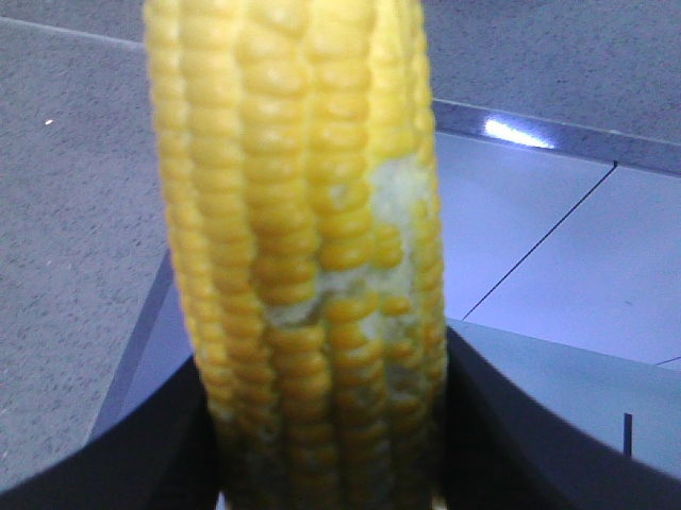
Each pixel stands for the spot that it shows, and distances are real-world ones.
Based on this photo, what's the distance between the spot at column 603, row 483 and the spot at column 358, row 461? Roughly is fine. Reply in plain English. distance from the spot at column 603, row 483 to the spot at column 358, row 461 is roughly 4 cm
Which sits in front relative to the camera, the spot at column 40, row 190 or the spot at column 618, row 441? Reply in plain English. From the camera's viewpoint, the closer of the spot at column 40, row 190 and the spot at column 618, row 441 is the spot at column 40, row 190.
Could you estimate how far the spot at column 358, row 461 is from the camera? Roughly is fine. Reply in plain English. The image puts the spot at column 358, row 461 at a depth of 9 cm.
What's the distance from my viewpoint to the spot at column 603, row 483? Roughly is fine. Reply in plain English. From the viewpoint of this photo, the spot at column 603, row 483 is 6 cm away.
